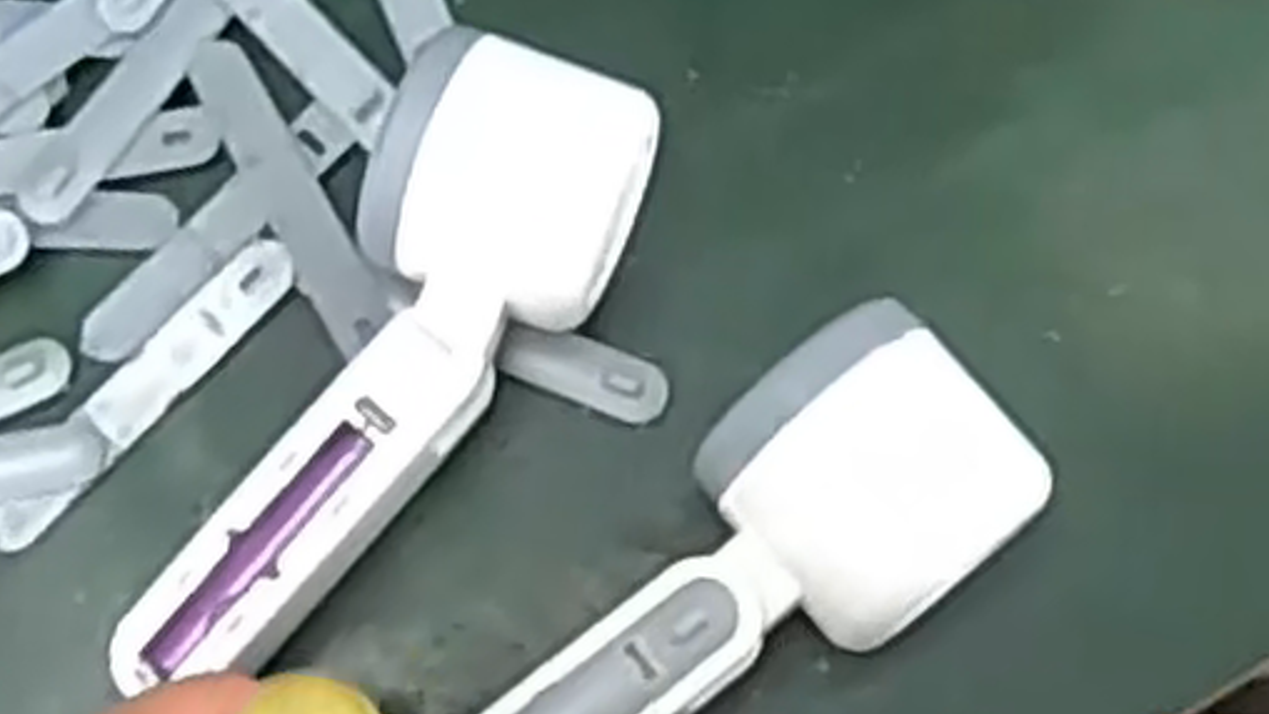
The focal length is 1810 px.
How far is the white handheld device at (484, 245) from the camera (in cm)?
40.5
